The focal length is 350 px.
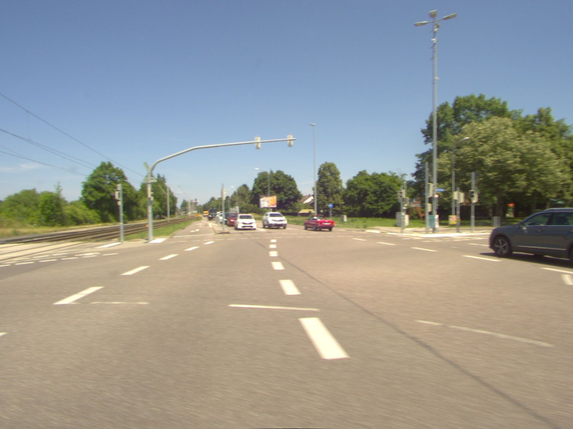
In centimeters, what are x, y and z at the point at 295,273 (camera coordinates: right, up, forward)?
(22, -143, 876)

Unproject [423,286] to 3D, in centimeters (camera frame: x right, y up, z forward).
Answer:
(277, -141, 708)

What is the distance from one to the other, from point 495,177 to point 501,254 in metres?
26.6

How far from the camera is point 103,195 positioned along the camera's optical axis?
60.7m

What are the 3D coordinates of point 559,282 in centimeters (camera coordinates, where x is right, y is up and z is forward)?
(599, -143, 763)

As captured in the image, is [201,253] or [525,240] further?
[201,253]

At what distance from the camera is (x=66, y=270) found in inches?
404

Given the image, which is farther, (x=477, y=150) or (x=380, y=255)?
(x=477, y=150)

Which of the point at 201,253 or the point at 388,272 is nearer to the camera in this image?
the point at 388,272

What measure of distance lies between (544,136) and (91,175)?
6847cm

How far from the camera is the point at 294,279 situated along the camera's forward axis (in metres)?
8.02

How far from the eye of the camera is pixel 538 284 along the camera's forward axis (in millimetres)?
7436

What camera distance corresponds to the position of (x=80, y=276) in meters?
8.95

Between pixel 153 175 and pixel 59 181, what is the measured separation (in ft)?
103

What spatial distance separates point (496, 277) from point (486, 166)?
34.9 meters

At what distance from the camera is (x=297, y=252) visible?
44.1 feet

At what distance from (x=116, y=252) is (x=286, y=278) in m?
9.88

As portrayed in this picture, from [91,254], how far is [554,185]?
4313 cm

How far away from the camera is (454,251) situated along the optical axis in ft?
45.5

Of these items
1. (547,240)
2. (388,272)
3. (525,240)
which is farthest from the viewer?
(525,240)

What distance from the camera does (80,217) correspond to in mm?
52306

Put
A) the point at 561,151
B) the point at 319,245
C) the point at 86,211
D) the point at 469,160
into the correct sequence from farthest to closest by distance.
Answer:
the point at 86,211 → the point at 561,151 → the point at 469,160 → the point at 319,245

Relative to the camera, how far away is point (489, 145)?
123ft
